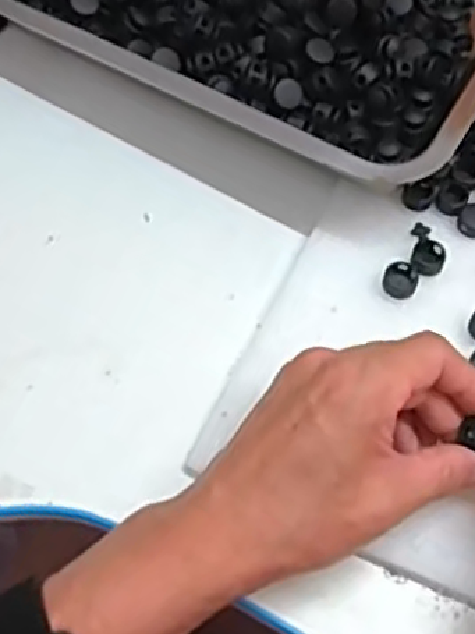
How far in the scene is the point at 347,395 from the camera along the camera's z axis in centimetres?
34.6

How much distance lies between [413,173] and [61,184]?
0.191 metres

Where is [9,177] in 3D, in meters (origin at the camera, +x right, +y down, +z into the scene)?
(-0.123, -0.076, 0.492)

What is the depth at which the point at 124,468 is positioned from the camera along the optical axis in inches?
16.68

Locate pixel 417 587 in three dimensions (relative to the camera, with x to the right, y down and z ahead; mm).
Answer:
(78, 116, 395)

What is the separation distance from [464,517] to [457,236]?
145mm

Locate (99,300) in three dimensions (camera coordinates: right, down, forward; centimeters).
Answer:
(-6.9, -0.9, 46.2)

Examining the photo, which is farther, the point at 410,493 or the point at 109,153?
the point at 109,153

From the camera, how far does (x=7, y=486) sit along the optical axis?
0.422 m

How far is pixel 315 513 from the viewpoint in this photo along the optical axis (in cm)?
34.9

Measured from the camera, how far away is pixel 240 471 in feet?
1.171

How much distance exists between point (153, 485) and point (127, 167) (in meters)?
0.175

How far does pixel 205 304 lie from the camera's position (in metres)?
0.457

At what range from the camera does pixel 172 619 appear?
0.343 meters

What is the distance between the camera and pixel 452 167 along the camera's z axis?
0.469m

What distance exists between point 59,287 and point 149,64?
0.131 meters

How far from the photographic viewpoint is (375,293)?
17.61 inches

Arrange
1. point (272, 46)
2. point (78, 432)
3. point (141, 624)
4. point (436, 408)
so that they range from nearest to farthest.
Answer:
point (141, 624), point (436, 408), point (78, 432), point (272, 46)

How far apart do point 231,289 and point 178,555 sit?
6.08 inches

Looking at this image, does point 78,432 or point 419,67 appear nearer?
point 78,432

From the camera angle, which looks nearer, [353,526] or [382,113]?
[353,526]

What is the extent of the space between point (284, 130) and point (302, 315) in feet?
0.314

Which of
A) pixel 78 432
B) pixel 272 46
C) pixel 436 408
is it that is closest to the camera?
pixel 436 408
